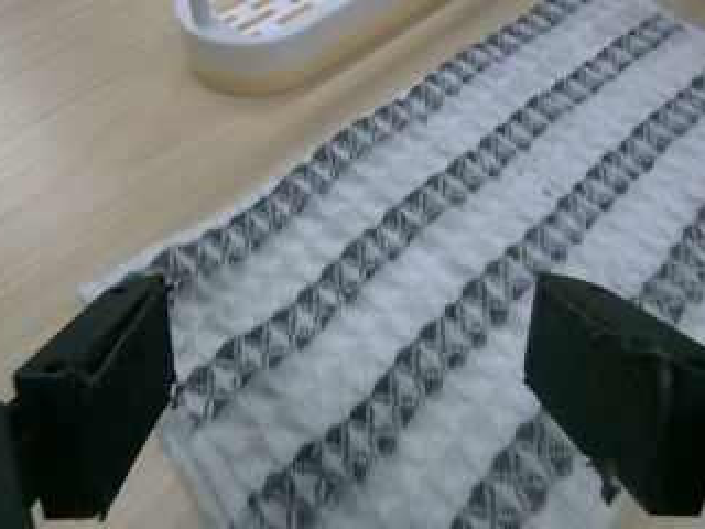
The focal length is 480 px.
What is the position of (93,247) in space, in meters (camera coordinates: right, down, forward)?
(-0.090, -0.006, 0.159)

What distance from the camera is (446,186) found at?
17.8 centimetres

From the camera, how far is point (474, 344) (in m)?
0.146

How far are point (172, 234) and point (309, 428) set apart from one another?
0.082 metres

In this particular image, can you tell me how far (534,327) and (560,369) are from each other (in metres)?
0.010

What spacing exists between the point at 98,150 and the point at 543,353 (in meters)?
0.175

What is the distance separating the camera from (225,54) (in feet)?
0.615

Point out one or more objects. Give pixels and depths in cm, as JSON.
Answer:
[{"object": "cloth", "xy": [353, 406], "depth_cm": 13.4}]

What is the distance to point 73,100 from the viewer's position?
0.198 metres

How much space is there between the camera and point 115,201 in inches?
6.66

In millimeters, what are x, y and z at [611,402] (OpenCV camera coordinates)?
(39, 21, 76)

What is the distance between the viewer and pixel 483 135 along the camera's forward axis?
192mm

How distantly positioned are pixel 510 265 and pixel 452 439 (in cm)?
6.1

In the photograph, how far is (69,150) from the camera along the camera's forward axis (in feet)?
0.597

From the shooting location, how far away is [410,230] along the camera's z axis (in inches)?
6.57

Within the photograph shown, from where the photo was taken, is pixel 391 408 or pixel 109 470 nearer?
pixel 109 470

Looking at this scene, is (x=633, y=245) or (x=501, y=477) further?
(x=633, y=245)
